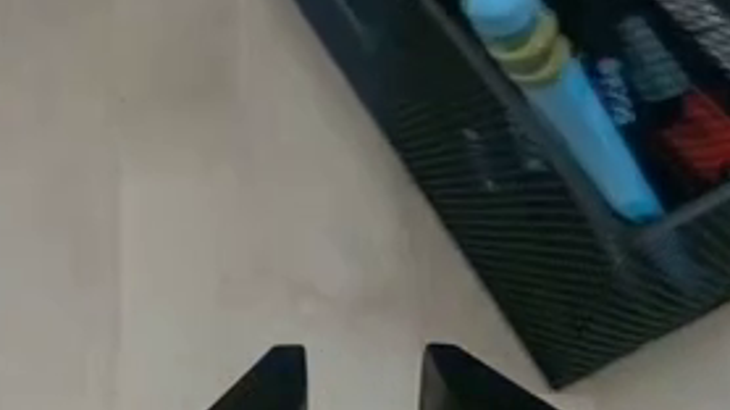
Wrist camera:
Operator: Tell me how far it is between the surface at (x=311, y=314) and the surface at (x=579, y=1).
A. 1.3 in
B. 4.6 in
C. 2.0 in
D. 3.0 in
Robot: B
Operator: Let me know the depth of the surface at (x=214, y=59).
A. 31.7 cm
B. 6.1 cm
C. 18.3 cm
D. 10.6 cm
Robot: A
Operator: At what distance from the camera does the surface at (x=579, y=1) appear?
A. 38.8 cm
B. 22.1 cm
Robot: B
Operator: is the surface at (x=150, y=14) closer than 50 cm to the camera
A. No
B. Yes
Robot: B
